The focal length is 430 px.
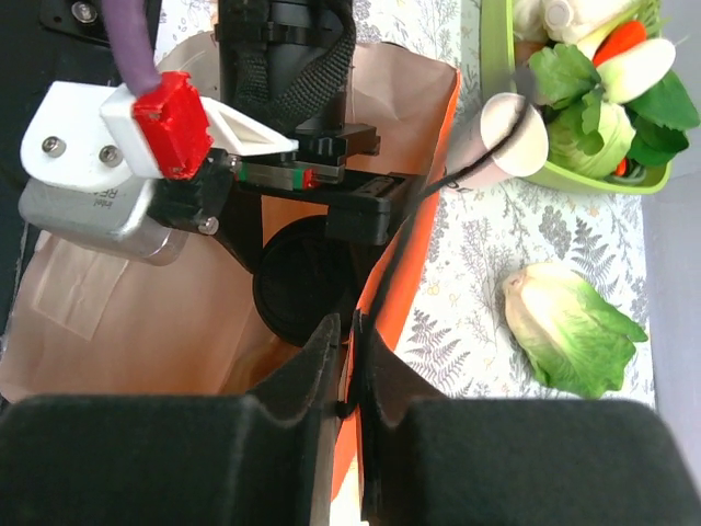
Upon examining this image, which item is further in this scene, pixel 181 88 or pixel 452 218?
pixel 452 218

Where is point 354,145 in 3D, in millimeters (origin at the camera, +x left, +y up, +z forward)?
(-1, 54, 188)

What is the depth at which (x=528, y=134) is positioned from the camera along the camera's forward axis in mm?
445

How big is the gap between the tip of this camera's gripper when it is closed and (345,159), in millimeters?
63

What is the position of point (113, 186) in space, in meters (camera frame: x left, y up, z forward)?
(0.062, 0.021, 0.111)

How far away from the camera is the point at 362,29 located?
1.675 feet

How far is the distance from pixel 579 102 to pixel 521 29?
133mm

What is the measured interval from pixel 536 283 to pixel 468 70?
0.982 ft

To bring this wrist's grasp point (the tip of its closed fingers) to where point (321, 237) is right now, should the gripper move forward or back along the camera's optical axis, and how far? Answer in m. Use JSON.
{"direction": "forward", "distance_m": 0.131}

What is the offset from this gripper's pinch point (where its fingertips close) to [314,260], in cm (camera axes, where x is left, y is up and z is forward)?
(2.2, 2.4, 12.9)

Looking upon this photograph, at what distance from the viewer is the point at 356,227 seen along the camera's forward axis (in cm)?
15.6

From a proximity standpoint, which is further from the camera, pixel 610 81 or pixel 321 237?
pixel 610 81

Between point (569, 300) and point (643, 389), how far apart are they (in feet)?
0.892

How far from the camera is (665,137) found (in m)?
0.541

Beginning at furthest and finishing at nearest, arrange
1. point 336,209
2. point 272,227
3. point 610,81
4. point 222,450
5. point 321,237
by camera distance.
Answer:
point 610,81, point 272,227, point 321,237, point 336,209, point 222,450

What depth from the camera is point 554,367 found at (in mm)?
503

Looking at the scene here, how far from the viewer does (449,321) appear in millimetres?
502

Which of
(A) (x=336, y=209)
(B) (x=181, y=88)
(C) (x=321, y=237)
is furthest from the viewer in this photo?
(C) (x=321, y=237)

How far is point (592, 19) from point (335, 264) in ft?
1.464

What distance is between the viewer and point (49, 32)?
1.259ft

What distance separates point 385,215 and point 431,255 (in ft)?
1.187

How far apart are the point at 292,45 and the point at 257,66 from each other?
0.015 meters

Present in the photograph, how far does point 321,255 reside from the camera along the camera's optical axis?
278 mm

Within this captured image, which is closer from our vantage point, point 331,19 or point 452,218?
point 331,19

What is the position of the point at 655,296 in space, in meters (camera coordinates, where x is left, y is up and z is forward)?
(-0.466, -0.044, 0.650)

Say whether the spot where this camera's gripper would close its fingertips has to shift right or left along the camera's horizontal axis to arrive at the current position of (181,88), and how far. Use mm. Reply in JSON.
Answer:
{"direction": "left", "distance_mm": 36}

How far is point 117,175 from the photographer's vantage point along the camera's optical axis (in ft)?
0.362
